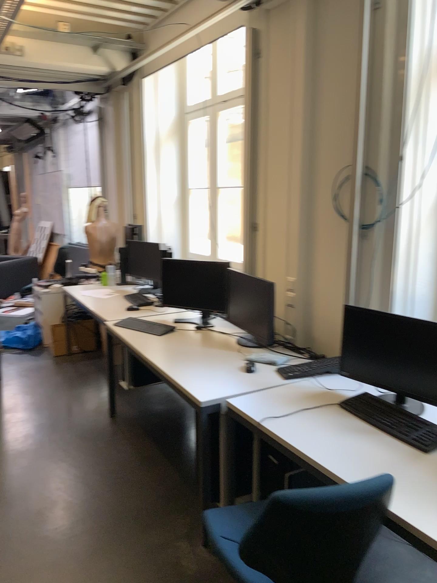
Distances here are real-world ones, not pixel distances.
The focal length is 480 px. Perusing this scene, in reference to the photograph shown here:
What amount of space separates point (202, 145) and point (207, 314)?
2.15 meters

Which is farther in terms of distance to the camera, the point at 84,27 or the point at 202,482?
the point at 84,27

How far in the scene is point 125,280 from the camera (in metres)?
4.77

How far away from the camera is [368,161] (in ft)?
8.11

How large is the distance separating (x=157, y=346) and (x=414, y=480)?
68.3 inches

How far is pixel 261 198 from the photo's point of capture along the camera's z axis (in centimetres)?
328

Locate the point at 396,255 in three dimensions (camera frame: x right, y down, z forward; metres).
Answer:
(0.97, -0.16, 2.63)

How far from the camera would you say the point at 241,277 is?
3037 millimetres

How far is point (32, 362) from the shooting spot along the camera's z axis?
484 cm

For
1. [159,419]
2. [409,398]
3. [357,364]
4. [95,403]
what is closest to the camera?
[409,398]

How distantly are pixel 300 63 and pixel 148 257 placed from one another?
2346 mm

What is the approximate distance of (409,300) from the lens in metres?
2.73

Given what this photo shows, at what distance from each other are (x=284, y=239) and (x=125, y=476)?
1751mm

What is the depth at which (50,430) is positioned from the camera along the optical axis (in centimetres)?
341

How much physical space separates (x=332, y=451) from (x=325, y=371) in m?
0.78

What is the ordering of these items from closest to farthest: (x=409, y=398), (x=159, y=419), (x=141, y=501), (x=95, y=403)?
(x=409, y=398), (x=141, y=501), (x=159, y=419), (x=95, y=403)

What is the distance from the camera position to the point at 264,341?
9.37 ft

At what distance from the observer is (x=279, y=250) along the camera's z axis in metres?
3.20

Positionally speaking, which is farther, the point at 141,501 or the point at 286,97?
the point at 286,97

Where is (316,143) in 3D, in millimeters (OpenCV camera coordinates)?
(574, -822, 2816)

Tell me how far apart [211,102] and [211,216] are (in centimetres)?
158

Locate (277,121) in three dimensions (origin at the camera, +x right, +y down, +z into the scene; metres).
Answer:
(0.38, -1.04, 3.08)

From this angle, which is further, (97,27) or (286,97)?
(97,27)
